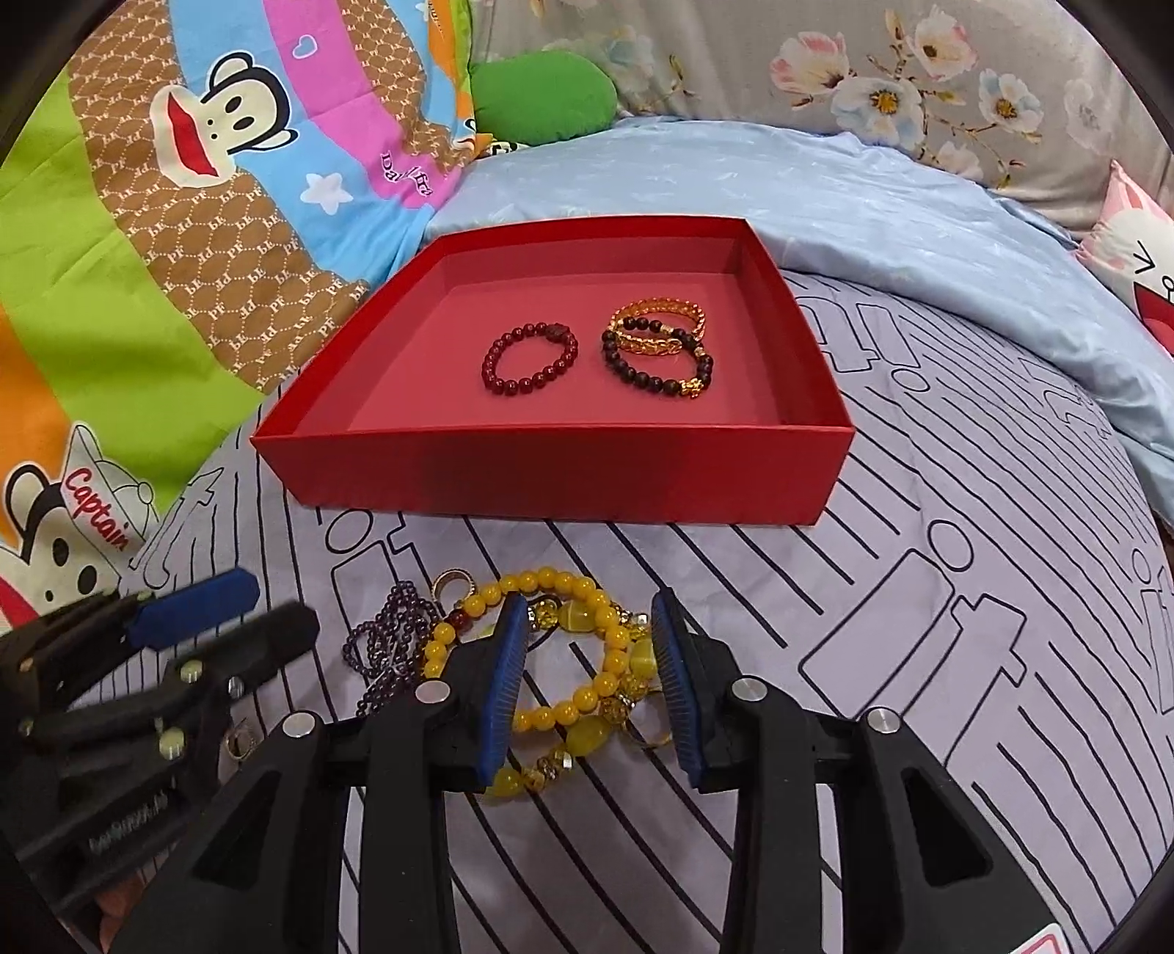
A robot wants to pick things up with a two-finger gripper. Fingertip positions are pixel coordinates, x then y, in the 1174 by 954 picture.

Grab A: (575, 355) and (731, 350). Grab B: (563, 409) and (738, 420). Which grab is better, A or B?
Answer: A

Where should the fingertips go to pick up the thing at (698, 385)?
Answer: [[582, 348], [726, 340]]

